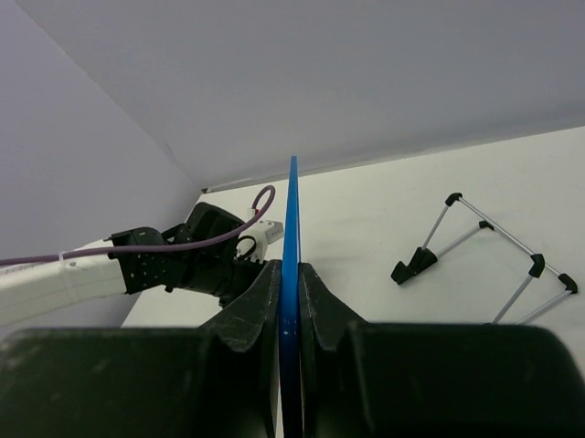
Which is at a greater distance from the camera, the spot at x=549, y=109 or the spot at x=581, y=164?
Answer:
The spot at x=549, y=109
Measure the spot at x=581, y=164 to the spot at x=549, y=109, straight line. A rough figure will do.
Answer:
About 0.14 meters
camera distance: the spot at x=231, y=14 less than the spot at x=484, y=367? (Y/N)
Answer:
N
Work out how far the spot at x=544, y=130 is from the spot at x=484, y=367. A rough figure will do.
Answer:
About 0.75 meters
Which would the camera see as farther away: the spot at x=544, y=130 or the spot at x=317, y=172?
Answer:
The spot at x=317, y=172
